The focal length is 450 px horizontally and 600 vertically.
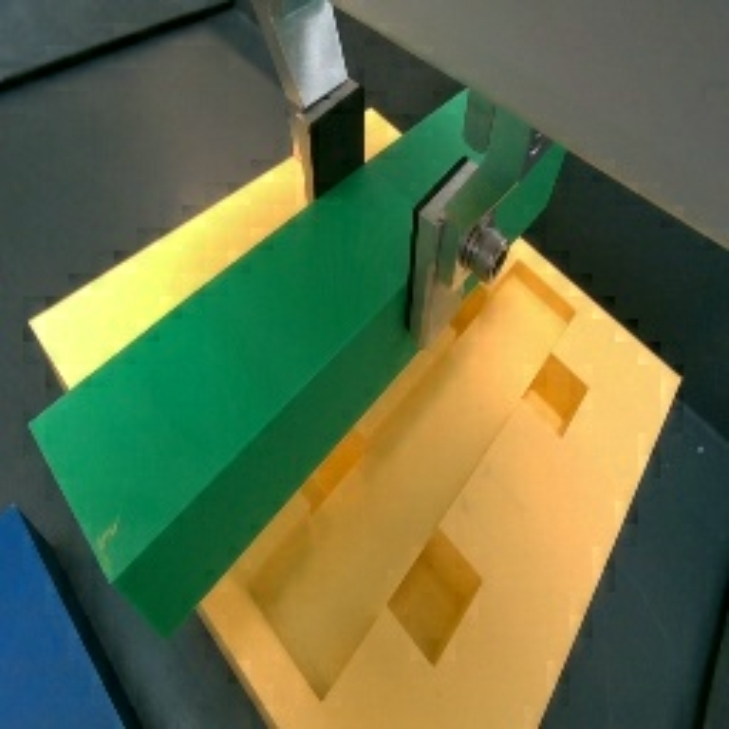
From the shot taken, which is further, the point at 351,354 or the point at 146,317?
the point at 146,317

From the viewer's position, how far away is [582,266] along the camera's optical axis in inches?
12.42

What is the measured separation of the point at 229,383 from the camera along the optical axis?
104mm

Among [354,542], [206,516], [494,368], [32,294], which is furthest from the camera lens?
[32,294]

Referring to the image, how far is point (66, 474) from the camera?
0.302 ft

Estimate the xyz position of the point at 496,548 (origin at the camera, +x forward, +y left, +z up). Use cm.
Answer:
(17.9, -5.7, -5.6)

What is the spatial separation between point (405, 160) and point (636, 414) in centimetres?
16.0

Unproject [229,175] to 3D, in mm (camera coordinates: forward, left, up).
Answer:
(337, 97, 108)

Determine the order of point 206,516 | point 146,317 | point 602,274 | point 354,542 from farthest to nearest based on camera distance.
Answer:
point 602,274
point 146,317
point 354,542
point 206,516

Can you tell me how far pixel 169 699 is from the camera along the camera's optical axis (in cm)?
18.5

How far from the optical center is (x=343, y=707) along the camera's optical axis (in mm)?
146

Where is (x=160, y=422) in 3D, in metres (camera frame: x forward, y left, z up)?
(0.098, 0.043, -0.010)

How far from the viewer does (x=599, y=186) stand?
0.290 meters

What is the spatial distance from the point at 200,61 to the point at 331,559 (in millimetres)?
371

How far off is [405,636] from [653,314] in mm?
247

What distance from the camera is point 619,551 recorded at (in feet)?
0.811

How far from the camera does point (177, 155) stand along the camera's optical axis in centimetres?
33.8

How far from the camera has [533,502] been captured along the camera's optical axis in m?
0.191

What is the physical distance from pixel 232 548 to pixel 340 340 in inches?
1.90

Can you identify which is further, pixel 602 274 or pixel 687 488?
pixel 602 274

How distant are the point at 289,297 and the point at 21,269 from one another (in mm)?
243

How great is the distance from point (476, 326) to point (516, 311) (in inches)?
1.13

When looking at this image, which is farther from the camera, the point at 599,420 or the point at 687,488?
the point at 687,488
